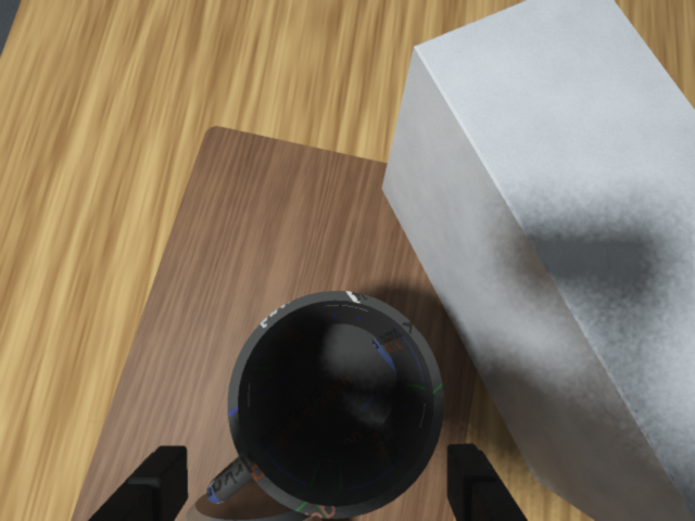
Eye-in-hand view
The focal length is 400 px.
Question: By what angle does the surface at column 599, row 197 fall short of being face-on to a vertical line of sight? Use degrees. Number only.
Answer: 0

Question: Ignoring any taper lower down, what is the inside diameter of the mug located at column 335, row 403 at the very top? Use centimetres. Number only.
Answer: 8.0

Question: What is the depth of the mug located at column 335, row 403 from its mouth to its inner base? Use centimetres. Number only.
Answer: 8.2

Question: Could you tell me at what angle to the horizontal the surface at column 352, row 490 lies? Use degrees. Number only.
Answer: 89

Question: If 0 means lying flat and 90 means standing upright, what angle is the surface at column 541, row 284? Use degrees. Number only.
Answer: 90

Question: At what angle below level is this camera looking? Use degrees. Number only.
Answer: 77

